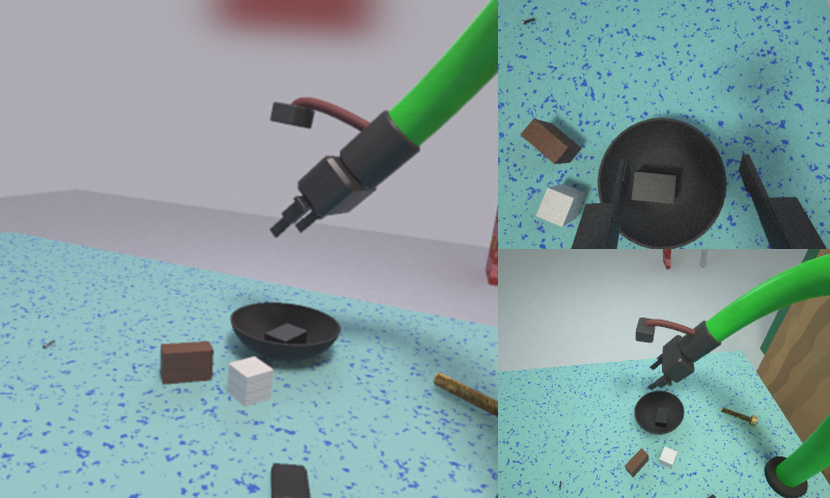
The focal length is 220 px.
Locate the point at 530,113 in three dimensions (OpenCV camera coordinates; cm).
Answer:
(-18.3, -1.4, 30.0)

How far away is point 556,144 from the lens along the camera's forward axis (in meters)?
0.25

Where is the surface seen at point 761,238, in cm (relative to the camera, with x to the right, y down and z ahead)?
(11.9, 13.9, 25.9)

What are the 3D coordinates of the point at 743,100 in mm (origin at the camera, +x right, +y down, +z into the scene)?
(105, -32, 284)

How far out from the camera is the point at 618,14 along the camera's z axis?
0.31 meters

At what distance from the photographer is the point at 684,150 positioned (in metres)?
0.27

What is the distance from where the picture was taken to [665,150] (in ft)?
0.91

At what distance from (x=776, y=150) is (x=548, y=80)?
32.1 cm

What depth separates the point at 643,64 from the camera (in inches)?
11.81

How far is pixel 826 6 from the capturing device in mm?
295

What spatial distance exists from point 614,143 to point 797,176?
0.23 meters

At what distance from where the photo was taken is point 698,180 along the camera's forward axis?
26.6 centimetres

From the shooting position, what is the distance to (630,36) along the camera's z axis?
30.7cm

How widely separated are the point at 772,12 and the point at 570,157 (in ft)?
1.09

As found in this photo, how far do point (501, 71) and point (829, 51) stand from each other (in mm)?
451

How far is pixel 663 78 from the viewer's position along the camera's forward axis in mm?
296
